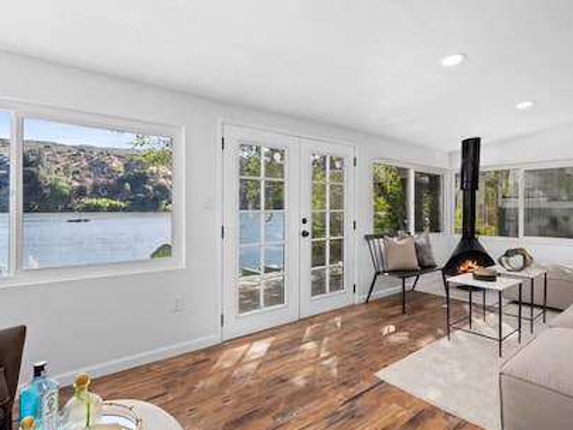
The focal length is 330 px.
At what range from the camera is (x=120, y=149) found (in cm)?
266

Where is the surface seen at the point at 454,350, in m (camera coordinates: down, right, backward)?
(1.12, 1.41, -2.61)

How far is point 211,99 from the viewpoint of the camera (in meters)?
3.00

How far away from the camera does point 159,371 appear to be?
98.1 inches

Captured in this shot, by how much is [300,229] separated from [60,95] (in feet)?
7.32

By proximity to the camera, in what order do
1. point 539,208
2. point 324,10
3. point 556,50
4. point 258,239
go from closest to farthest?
point 324,10
point 556,50
point 258,239
point 539,208

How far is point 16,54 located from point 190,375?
237 cm

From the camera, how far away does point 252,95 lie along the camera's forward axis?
9.62 ft

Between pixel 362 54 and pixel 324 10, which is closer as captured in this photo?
pixel 324 10

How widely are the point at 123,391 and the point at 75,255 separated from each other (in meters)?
0.99

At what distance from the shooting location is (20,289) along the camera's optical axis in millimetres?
2229

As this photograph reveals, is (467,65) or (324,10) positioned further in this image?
(467,65)

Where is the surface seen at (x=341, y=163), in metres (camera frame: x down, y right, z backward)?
(-0.60, 0.68, -3.99)

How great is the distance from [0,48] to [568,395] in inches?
141

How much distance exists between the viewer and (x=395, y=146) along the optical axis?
4.60 metres

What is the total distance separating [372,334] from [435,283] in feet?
7.97

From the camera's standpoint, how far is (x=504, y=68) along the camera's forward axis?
2488 mm

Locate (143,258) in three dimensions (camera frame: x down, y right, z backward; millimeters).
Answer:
(351, -1106, -2719)

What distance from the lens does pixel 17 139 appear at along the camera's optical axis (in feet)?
7.60

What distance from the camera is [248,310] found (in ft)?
10.5

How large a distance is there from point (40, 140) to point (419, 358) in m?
3.14

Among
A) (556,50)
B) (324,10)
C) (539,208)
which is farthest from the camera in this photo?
(539,208)

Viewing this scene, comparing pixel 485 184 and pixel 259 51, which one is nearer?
pixel 259 51
